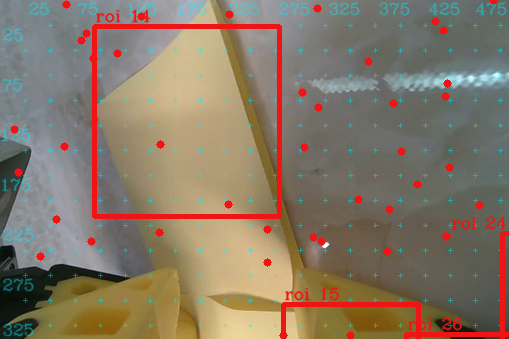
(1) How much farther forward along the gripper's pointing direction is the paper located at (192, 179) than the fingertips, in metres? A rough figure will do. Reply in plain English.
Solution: Roughly 0.04m.
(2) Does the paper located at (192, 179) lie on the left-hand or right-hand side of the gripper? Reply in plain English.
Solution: left
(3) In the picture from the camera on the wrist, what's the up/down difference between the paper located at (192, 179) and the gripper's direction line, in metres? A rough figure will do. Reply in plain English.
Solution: Shift 0.01m up to line up.
